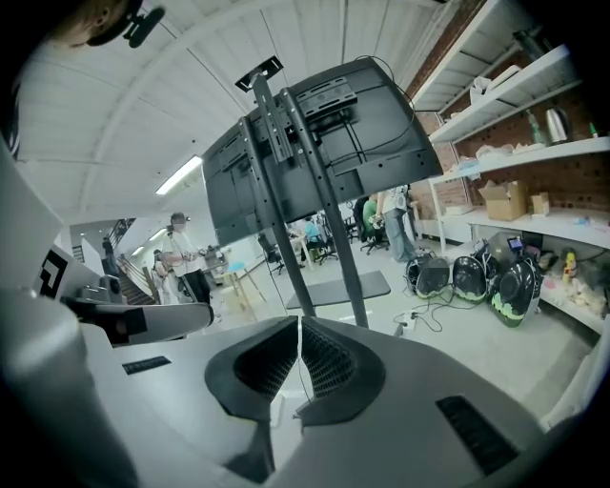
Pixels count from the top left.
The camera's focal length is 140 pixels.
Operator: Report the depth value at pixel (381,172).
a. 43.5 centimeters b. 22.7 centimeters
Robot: a
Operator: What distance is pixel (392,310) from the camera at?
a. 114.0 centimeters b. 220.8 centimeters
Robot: a
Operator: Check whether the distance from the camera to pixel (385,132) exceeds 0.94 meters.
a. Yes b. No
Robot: b
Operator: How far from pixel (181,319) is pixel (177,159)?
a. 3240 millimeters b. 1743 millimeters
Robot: a
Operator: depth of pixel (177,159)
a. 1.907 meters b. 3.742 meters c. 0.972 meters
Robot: a
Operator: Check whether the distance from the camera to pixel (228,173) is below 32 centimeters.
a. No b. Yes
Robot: a
